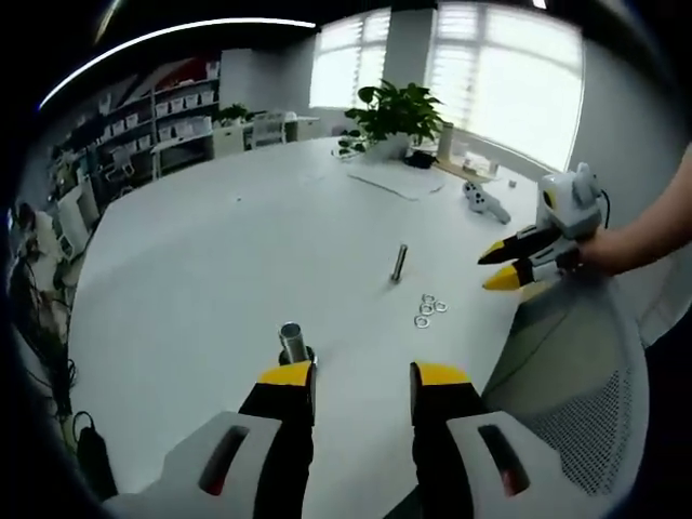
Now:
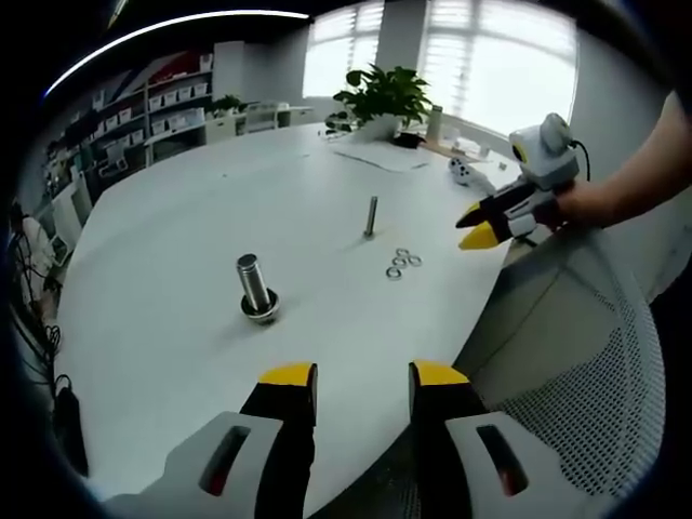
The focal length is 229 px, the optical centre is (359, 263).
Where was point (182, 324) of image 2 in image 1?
[213, 376]
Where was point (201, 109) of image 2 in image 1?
[208, 118]
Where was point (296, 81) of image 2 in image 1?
[303, 90]
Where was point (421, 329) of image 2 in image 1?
hidden
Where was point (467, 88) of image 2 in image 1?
[475, 100]
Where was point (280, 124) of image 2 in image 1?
[288, 136]
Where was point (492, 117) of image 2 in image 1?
[500, 130]
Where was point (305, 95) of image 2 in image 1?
[312, 105]
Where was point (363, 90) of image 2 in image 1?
[376, 107]
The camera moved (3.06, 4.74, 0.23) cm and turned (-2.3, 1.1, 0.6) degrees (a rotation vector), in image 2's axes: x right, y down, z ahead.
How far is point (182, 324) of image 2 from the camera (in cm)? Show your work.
Same point in image 1: (213, 376)
Lens distortion: too large to triangulate
Estimated depth ≈ 17.9 cm
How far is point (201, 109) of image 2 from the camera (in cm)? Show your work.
Same point in image 1: (208, 118)
Lens distortion: too large to triangulate
Estimated depth ≈ 197.0 cm
